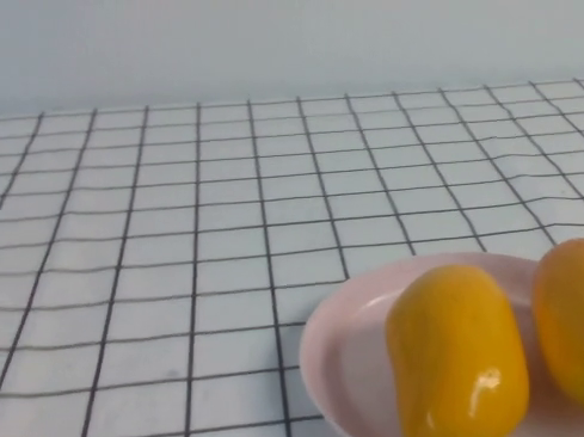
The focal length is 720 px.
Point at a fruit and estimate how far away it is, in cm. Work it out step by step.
Location: (455, 345)
Endpoints: (393, 371), (522, 350)
Apparent span = √((522 - 393)² + (371 - 350)²) = 131 px
Physical span ≈ 6.0 cm
Distance from the camera = focal length · physical span / apparent span = 720 · 6.0 / 131 = 33.0 cm
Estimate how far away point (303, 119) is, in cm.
69.2
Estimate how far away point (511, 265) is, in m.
0.44
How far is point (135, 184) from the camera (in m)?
0.58
